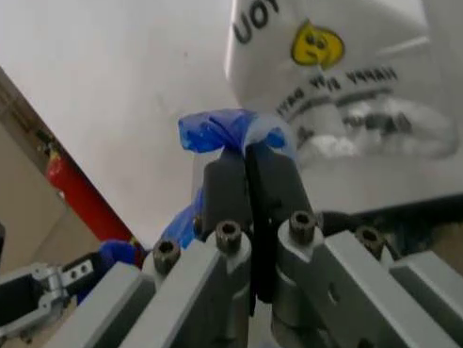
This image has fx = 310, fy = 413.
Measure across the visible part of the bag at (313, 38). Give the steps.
Real size ~ 26.3 cm
Opposite edges: (228, 42), (427, 35)
Size in the image = sqrt((427 - 228)**2 + (42 - 35)**2) = 199 px
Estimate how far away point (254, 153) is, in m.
0.12
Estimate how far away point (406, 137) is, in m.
0.45
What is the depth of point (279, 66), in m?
0.52
